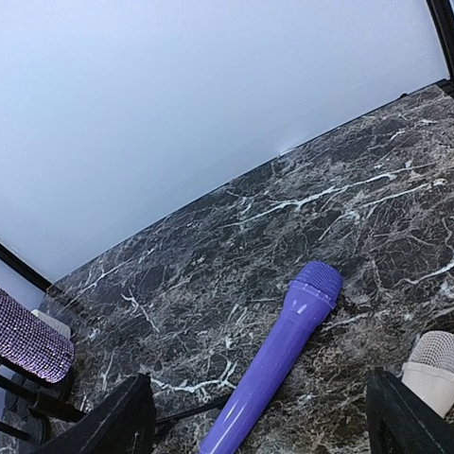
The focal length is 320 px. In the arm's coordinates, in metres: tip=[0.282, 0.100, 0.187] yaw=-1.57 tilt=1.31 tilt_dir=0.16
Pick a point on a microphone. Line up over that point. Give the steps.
Microphone: at (435, 368)
Spot straight below the gripper: (380, 444)
Error right in the image: about 0.055 m
Error up in the image: about 0.035 m
Image right, in the arm's axes = (cos(yaw), sin(yaw)) = (cos(-1.57), sin(-1.57)) = (0.001, -1.000)
Image up, in the arm's axes = (-sin(yaw), cos(yaw)) = (1.000, 0.001)
Move = error right * image right + error up * image up = 0.055 * (0.001, -1.000) + 0.035 * (1.000, 0.001) = (0.035, -0.055) m
Goal = tip + move = (0.282, 0.100) + (0.035, -0.055) = (0.317, 0.045) m
Distance to move = sqrt(0.035^2 + (-0.055)^2) = 0.065 m
Already lined up (within 0.02 m)? 0.065 >= 0.02, so no
